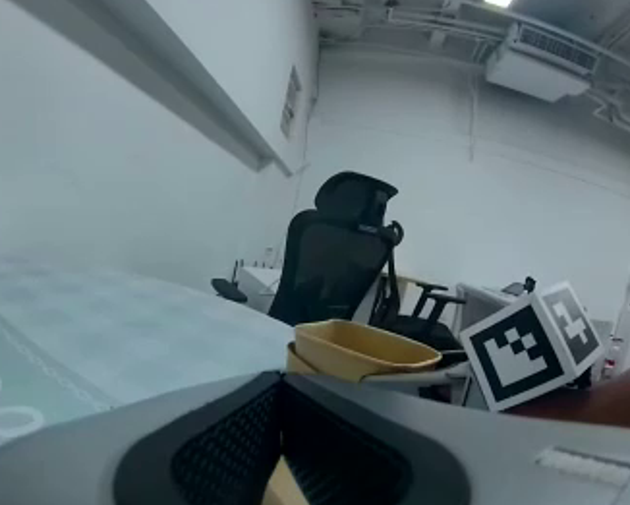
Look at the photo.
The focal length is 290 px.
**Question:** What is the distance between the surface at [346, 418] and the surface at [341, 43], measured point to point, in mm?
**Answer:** 3806 millimeters.

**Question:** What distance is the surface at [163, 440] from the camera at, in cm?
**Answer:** 6.0 centimeters.

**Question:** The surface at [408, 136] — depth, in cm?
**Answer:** 304.1 centimeters.

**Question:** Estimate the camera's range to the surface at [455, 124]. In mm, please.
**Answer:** 2994 millimeters.

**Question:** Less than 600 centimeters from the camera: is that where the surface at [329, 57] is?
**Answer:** Yes.

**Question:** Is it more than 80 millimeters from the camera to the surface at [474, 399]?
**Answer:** Yes.

